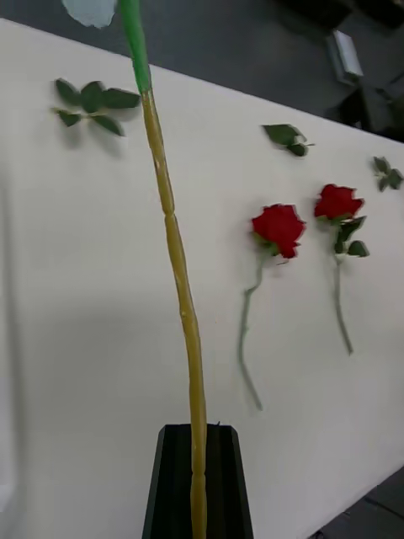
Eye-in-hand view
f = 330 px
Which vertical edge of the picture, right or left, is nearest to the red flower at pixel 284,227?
right
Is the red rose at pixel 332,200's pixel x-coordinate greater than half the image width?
yes
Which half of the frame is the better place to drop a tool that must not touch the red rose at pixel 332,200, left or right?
left
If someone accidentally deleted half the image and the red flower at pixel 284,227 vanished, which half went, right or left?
right
